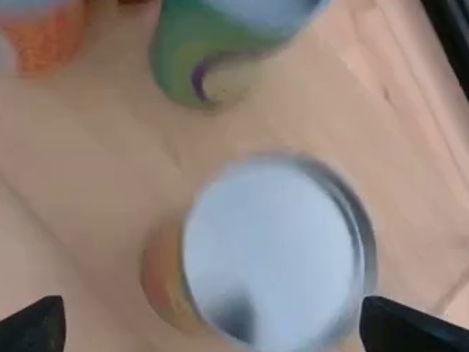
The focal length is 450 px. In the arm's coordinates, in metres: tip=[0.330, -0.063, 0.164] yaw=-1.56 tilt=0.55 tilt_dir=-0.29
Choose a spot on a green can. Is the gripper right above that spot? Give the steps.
Green can: pixel (228, 21)
Where the gripper would land: (153, 309)
Error right in the picture ≈ 0.018 m
Error up in the picture ≈ 0.111 m
Picture right, in the arm's axes = (cos(yaw), sin(yaw)) = (cos(-1.56), sin(-1.56)) = (0.011, -1.000)
Picture up, in the arm's axes = (-sin(yaw), cos(yaw)) = (1.000, 0.011)
Move = error right × picture right + error up × picture up = 0.018 × (0.011, -1.000) + 0.111 × (1.000, 0.011) = (0.111, -0.017) m
Target = tip + move = (0.330, -0.063) + (0.111, -0.017) = (0.441, -0.080) m
Distance to move = √(0.111² + (-0.017)²) = 0.112 m
Lined up (within 0.02 m)? 0.112 ≥ 0.02, so no
